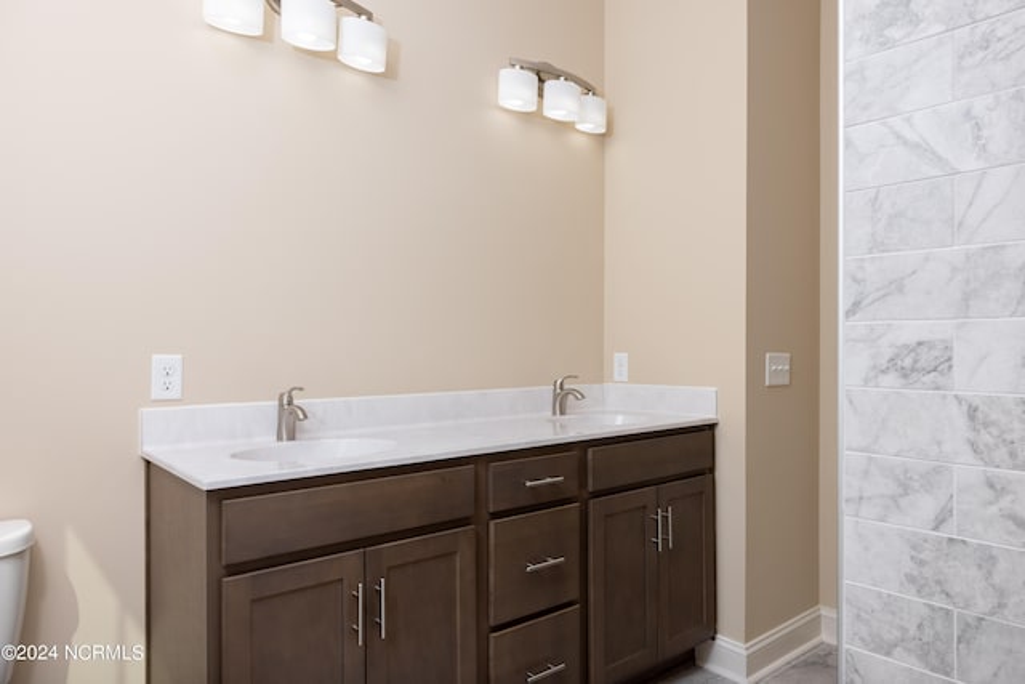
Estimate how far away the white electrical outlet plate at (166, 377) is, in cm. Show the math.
Edges: (166, 354), (166, 401)
Physical size ≈ 12.4 cm
Apparent size = 401 - 354 = 47 px
Focal length ≈ 680 px
Depth = focal length × physical size / apparent size = 680 × 12.4 / 47 = 179.4 cm
